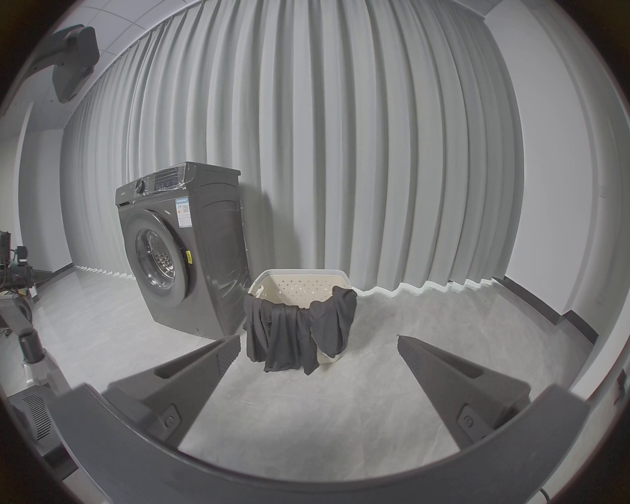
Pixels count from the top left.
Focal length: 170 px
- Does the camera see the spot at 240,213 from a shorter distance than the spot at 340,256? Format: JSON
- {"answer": true}
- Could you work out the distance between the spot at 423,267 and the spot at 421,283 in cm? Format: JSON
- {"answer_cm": 13.4}
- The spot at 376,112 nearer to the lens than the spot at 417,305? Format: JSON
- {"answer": true}
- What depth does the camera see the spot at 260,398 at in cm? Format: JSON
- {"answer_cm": 50.1}
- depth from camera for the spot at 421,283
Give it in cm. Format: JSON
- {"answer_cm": 114.2}
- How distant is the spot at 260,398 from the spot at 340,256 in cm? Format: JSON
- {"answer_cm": 86.3}
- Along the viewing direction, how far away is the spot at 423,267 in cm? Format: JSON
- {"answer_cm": 110.4}
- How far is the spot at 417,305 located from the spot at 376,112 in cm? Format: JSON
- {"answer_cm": 123.9}
